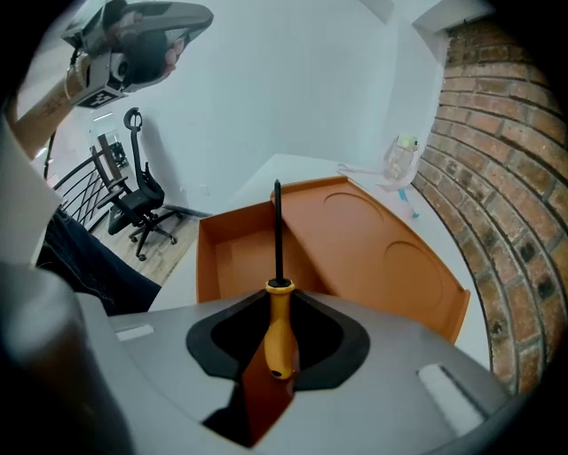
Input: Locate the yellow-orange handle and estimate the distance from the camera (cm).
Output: (280, 334), 9.6 centimetres
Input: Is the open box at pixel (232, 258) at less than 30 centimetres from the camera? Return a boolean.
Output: true
